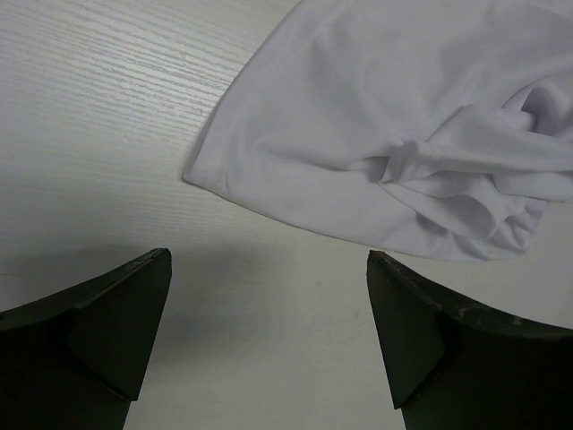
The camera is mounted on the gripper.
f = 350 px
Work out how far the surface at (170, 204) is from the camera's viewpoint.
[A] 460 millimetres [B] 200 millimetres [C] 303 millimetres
[B] 200 millimetres
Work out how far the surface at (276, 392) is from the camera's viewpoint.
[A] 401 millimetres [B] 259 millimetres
[B] 259 millimetres
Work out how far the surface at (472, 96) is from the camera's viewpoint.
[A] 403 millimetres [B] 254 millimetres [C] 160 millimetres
[B] 254 millimetres
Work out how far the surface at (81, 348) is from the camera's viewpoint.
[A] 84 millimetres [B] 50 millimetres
[A] 84 millimetres
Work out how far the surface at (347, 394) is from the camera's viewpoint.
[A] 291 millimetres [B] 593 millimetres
[A] 291 millimetres
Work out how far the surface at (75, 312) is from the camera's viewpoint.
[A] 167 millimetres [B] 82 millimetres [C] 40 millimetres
[B] 82 millimetres
